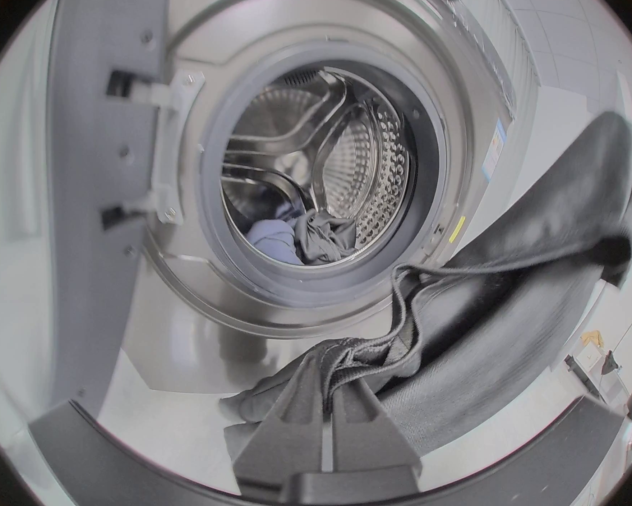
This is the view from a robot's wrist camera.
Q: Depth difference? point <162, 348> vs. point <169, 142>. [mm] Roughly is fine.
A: 103
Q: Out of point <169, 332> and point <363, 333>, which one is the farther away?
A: point <363, 333>
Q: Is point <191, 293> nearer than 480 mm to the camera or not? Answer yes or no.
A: yes
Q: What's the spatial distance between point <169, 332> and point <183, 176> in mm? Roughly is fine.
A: 206
